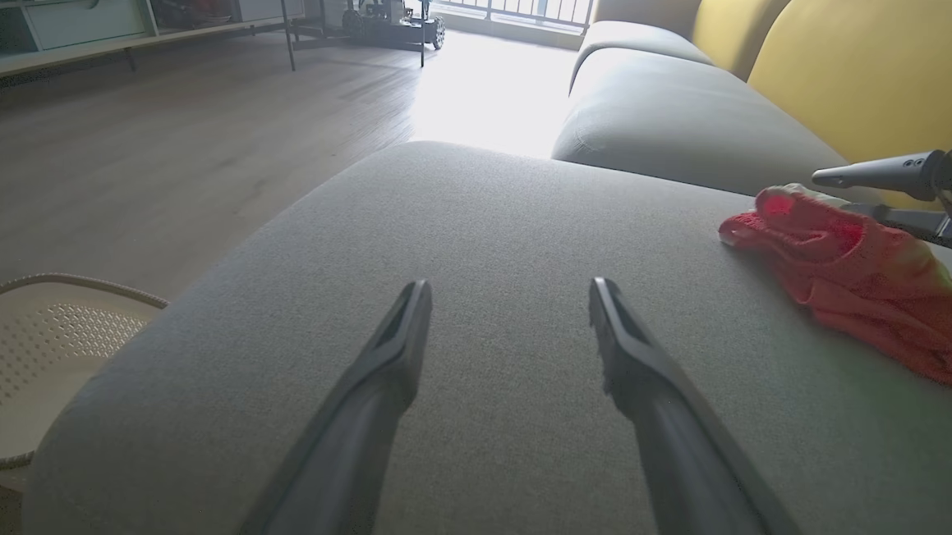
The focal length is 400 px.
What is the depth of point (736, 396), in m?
0.24
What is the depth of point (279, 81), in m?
1.70
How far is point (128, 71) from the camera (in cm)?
164.2
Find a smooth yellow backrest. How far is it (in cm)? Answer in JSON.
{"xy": [868, 60], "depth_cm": 77.2}
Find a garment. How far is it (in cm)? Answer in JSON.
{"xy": [868, 288], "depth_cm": 28.4}
